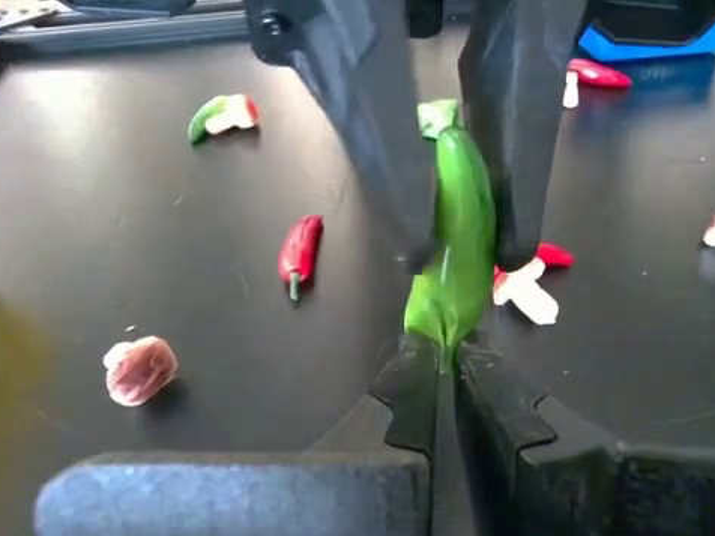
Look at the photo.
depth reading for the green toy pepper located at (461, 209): 9.6 centimetres
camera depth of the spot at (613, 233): 26.2 centimetres
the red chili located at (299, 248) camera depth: 26.0 centimetres
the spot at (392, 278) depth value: 25.0 centimetres
